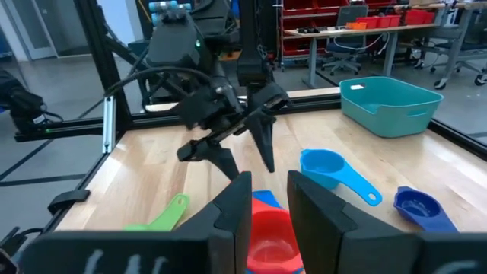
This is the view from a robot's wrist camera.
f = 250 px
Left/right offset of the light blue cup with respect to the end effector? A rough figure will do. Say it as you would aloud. Twelve centimetres to the right.
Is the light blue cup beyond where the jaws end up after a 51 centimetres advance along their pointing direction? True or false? False.
